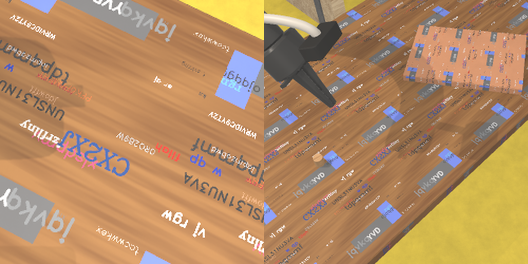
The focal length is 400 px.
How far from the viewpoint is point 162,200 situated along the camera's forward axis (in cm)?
25.1

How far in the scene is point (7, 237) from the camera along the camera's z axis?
0.769 feet

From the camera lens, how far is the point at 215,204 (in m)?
0.254

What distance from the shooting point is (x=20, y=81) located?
0.864 ft
